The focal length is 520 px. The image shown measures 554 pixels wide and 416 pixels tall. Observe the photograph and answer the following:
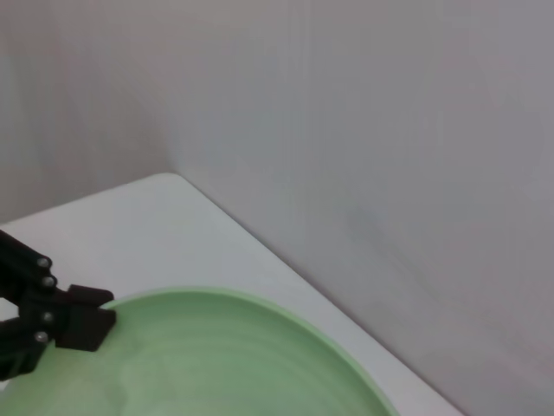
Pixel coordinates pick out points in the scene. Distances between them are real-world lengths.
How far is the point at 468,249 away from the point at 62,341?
0.885 feet

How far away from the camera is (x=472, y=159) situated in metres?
0.34

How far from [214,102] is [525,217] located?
0.35 meters

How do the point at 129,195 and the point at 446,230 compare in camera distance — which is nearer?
the point at 446,230

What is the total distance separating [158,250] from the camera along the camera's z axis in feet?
1.95

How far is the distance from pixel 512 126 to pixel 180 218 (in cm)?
42.4

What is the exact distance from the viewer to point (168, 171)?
72.6cm

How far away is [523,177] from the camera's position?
1.060 feet

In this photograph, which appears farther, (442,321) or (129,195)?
(129,195)

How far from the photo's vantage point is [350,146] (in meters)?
0.43

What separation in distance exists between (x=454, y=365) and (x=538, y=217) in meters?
0.16

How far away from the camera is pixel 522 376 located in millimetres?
380

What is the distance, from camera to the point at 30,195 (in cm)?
105.1

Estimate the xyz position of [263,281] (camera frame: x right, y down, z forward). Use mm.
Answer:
(-20, 76, 554)

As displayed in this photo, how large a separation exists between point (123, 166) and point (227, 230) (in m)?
0.31

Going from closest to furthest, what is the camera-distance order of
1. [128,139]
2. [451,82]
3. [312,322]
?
[451,82] < [312,322] < [128,139]

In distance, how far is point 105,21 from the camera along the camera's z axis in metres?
0.69

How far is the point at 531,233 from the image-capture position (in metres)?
0.33

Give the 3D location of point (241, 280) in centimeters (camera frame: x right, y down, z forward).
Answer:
(-4.3, 7.5, 55.5)

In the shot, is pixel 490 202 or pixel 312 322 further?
pixel 312 322

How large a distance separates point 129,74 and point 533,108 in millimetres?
538

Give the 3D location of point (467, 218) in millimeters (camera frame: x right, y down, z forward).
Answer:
(128, 7, 366)

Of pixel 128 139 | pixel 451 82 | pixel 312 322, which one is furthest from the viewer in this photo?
pixel 128 139
